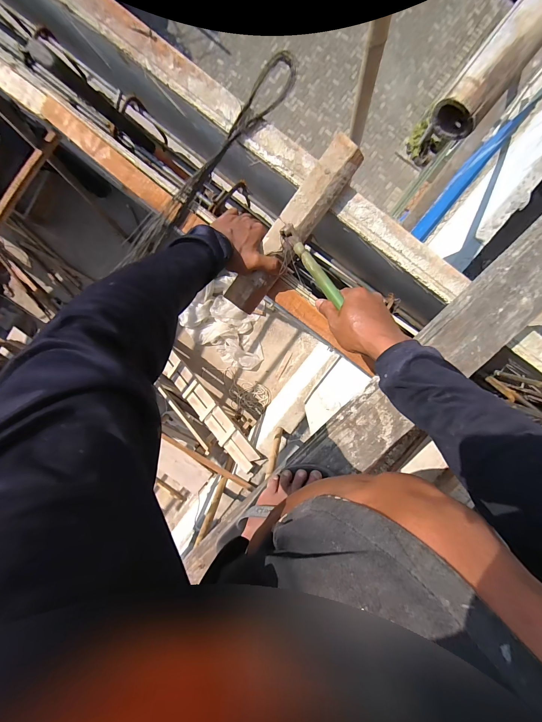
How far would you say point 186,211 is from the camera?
477 millimetres

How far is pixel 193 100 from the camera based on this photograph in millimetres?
450

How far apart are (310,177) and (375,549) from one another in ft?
1.543

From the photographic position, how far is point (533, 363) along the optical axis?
1.593ft

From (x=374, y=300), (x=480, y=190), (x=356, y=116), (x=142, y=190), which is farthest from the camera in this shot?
(x=480, y=190)

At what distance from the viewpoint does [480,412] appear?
25.3 cm

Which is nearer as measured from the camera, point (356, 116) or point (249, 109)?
point (249, 109)

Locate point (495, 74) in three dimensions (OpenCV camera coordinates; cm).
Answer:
(36.5, -46.7, 45.6)

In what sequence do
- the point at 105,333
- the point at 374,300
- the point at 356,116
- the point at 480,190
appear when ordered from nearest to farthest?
the point at 105,333, the point at 374,300, the point at 356,116, the point at 480,190

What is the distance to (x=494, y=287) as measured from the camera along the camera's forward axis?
0.431 m

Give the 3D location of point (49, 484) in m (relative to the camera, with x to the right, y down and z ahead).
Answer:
(-0.111, 0.062, 0.140)

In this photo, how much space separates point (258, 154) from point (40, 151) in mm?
2061

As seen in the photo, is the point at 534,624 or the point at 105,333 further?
the point at 105,333

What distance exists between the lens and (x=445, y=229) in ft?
7.044

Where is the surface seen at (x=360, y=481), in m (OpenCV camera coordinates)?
(0.066, 0.090, 0.208)

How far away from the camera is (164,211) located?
46.6 cm

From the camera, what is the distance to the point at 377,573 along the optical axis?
0.456 feet

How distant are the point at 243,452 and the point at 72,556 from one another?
2596 mm

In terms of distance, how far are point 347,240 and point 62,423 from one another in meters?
0.624

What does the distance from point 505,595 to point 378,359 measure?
22.8 cm

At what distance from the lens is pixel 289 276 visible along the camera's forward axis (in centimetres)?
49.1

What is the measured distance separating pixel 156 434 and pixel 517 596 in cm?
25.2

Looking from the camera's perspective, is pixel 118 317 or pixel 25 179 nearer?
pixel 118 317
